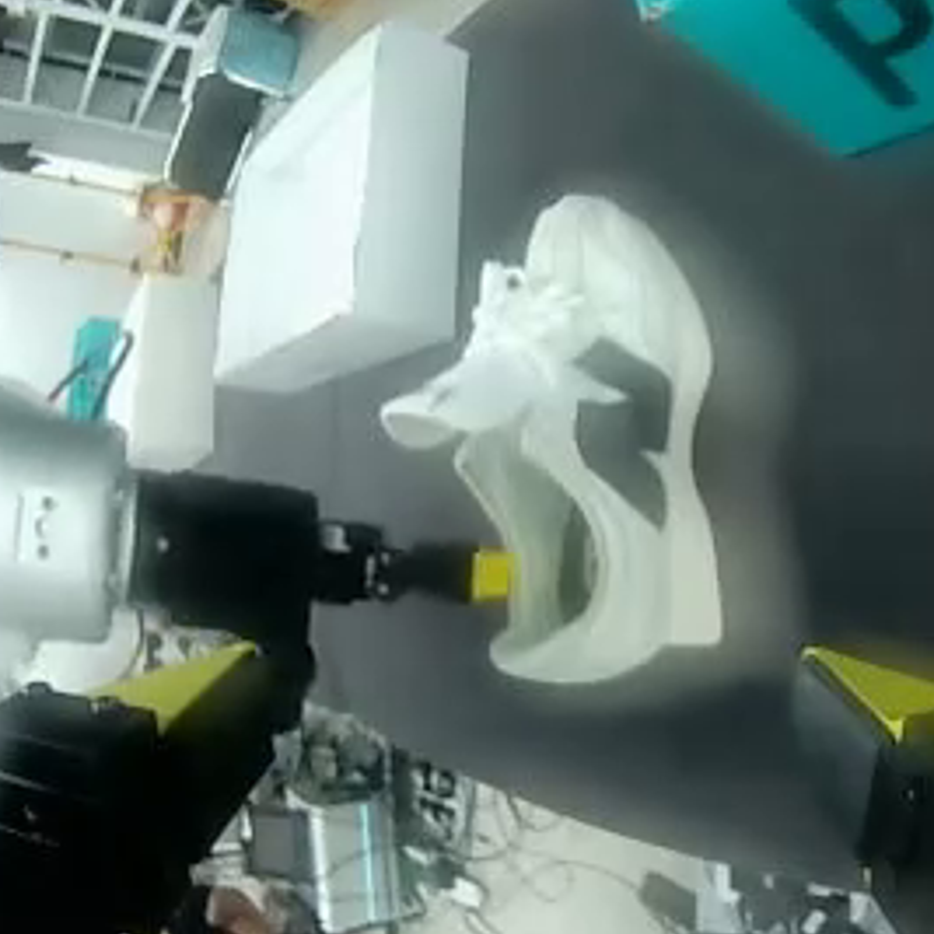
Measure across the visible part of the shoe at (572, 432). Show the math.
True span ≈ 24.5 cm
Opposite edges: (493, 264), (676, 653)
Span in pixels = √((676 − 493)² + (653 − 264)²) = 430 px
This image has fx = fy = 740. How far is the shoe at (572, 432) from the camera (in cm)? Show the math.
Distance = focal length × true span ÷ span in pixels = 740 × 24.5 ÷ 430 = 42.2 cm
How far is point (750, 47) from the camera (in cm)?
27.6
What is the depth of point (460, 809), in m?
1.71
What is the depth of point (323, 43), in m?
3.16
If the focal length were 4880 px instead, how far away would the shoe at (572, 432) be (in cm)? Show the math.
Distance = focal length × true span ÷ span in pixels = 4880 × 24.5 ÷ 430 = 278.0 cm
